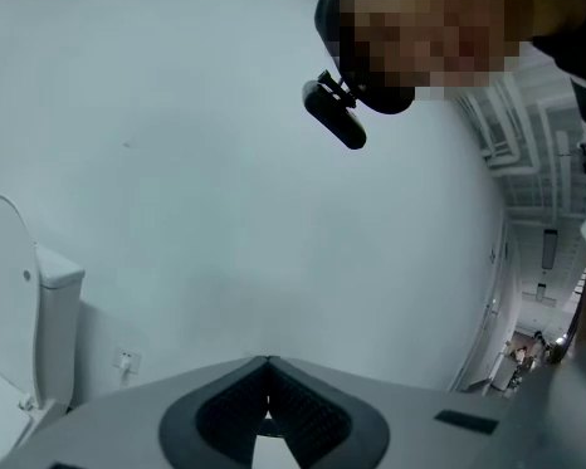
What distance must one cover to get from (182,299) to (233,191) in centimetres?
34.5

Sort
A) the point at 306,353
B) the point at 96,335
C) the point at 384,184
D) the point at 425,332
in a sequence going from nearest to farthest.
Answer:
the point at 96,335
the point at 306,353
the point at 384,184
the point at 425,332

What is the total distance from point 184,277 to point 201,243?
0.11 metres

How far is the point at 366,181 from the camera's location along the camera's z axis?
0.73 m

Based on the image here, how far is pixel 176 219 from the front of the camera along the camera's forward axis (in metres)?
0.46

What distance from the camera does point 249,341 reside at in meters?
0.53

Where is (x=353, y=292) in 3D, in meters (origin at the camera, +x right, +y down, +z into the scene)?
(0.239, 0.216, 0.701)

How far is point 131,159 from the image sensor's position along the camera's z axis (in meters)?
0.41

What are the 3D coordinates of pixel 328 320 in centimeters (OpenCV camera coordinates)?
(13.9, 31.0, 65.3)

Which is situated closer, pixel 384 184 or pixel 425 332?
pixel 384 184

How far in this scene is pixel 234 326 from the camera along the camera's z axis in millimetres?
514

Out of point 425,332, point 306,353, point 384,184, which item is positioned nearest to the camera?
point 306,353

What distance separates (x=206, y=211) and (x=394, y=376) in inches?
48.98

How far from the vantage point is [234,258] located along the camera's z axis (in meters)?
0.52

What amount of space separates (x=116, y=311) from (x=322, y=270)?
2.187ft

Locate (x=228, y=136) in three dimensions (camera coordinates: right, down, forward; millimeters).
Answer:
(-183, -299, 525)

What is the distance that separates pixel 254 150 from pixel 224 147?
90 millimetres

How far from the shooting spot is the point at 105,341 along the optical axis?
0.34 meters

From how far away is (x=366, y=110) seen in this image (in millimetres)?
761

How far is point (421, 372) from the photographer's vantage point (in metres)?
0.99

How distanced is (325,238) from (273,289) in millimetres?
245

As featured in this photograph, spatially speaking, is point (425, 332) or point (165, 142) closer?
point (165, 142)
